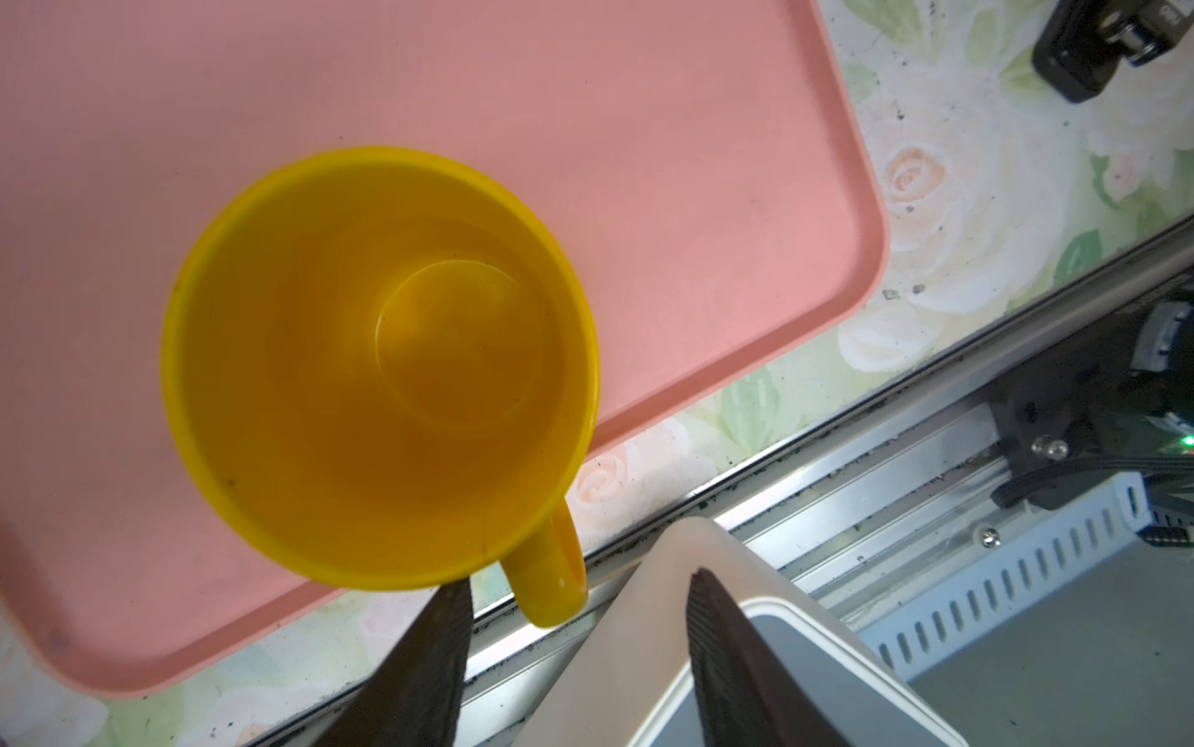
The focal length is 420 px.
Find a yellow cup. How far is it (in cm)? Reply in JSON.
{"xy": [379, 343], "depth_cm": 16.5}
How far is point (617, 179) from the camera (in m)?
0.179
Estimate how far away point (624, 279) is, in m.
0.183
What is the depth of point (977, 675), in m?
0.220
